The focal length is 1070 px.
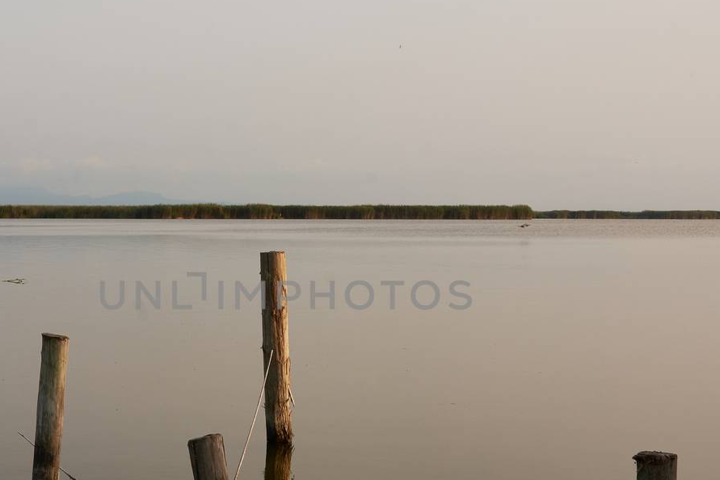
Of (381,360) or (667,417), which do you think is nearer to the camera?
(667,417)

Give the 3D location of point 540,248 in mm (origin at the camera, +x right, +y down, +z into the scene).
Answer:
(9402, 477, 56718)

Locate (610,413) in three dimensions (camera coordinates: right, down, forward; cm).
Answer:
(318, 221, 1374)

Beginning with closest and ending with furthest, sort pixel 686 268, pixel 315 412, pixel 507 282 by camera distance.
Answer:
pixel 315 412
pixel 507 282
pixel 686 268

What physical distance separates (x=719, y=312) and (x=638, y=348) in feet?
22.7

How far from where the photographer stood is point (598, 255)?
50.1 m

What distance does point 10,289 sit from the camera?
28.8 metres

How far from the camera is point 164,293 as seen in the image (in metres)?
28.2

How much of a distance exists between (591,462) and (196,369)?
7.08 metres

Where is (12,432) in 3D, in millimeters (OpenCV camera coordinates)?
(-3914, 2170, 11687)

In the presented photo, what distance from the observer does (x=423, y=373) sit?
16486 mm

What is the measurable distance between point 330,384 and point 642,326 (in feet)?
32.4

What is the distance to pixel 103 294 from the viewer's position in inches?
1094

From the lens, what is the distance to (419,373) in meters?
16.5

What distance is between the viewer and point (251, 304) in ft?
85.0

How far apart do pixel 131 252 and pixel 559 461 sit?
3923cm

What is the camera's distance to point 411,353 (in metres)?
18.4

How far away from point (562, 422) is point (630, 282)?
71.5 ft

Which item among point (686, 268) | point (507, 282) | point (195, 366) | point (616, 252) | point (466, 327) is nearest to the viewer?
point (195, 366)

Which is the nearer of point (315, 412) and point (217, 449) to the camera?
point (217, 449)

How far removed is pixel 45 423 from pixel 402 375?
8.32 metres

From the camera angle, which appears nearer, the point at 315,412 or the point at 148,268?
the point at 315,412

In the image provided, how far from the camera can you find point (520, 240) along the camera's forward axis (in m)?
68.9
